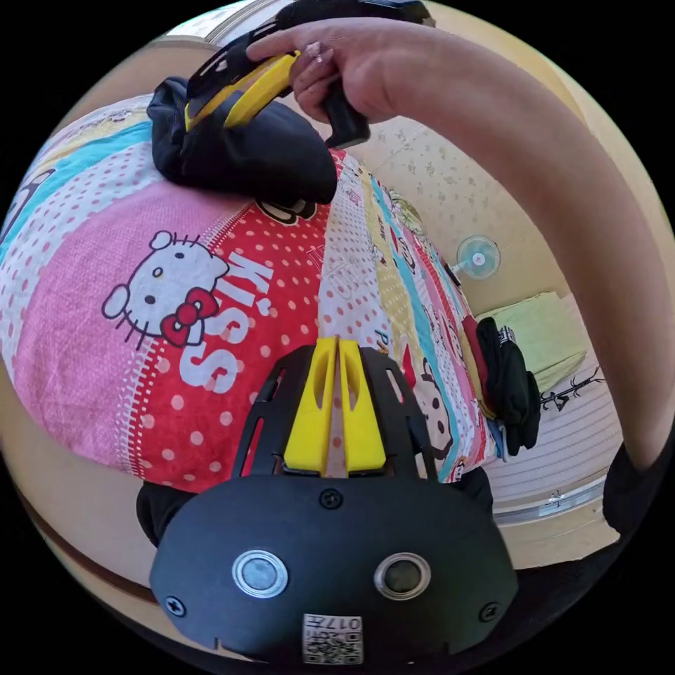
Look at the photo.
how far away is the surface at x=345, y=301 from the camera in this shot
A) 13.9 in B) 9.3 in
B)

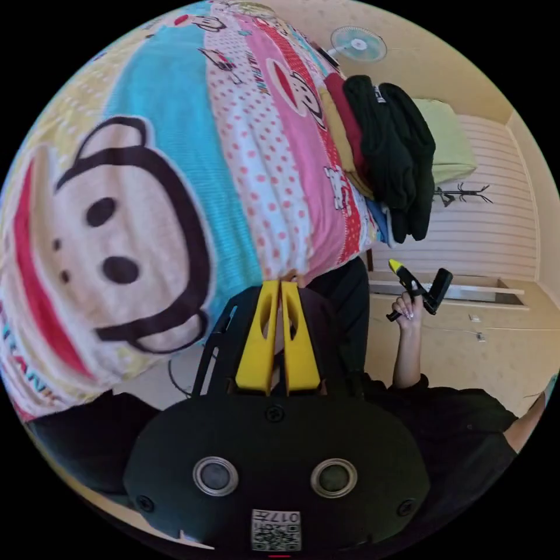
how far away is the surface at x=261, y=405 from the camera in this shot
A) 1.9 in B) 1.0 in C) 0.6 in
A)

